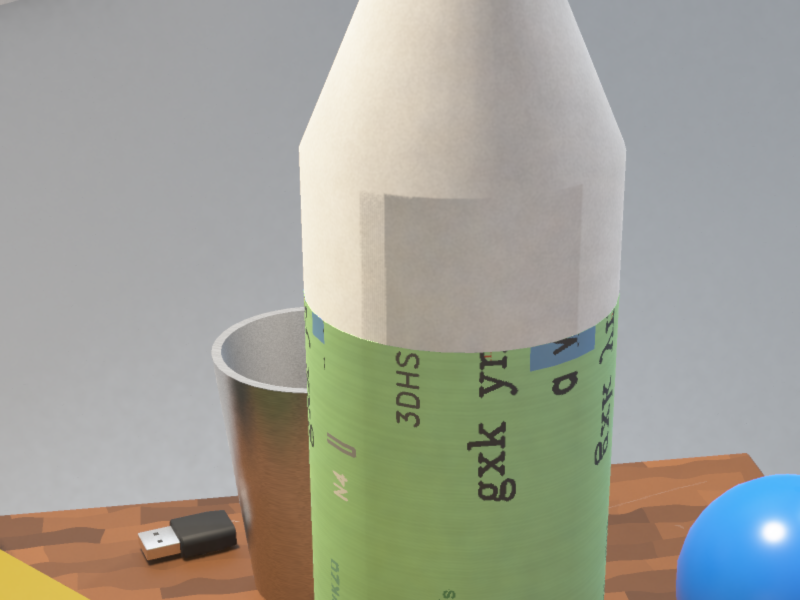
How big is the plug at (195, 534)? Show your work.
Real size ~ 3.3 cm
Edges: (141, 547), (234, 526)
Size in pixels = sqrt((234 - 141)**2 + (547 - 526)**2) = 95 px
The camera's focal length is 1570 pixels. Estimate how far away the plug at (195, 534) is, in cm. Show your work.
Depth = focal length * real size / size in pixels = 1570 * 3.3 / 95 = 54.5 cm
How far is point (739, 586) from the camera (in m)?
0.44
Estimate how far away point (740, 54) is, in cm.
374.9
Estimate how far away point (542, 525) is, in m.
0.37
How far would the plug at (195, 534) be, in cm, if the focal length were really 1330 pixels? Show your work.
Depth = focal length * real size / size in pixels = 1330 * 3.3 / 95 = 46.2 cm
